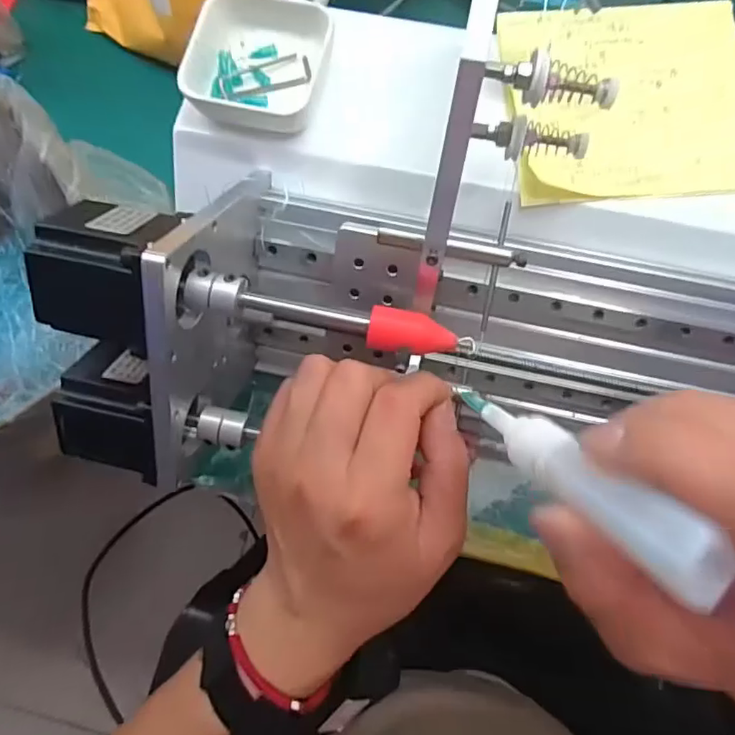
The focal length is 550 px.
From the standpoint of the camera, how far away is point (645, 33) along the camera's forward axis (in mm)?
331

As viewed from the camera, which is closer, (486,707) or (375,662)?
(375,662)

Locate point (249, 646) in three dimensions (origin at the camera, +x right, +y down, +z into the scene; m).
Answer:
(-0.057, 0.132, 0.283)

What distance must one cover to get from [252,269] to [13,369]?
193 mm

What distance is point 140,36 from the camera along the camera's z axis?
49.5 cm

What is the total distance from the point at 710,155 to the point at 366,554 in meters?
0.30

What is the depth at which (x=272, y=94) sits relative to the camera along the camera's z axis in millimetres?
324

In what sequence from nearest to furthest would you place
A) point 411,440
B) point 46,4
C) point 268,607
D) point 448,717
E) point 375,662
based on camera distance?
point 411,440, point 268,607, point 375,662, point 448,717, point 46,4

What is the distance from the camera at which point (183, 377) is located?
0.910 ft

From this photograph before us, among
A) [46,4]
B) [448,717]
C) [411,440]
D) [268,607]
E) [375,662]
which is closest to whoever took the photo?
[411,440]

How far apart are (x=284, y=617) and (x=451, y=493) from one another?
99 millimetres

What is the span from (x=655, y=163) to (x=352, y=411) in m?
0.24

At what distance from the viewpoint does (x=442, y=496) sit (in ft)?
0.86

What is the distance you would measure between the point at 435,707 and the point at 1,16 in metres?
0.69

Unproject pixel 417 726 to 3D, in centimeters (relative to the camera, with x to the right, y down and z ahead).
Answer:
(3.5, 24.5, 41.4)

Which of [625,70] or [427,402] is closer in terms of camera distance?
[427,402]

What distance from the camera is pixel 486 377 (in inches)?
14.39

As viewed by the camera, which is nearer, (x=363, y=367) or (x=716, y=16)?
(x=363, y=367)

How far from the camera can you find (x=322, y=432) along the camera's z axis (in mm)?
245

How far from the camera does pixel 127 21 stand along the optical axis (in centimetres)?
48.9

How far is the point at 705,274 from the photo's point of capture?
32.8 centimetres

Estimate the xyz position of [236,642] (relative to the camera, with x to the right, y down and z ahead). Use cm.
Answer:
(-6.4, 13.2, 28.7)

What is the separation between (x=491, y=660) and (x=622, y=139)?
0.48 meters
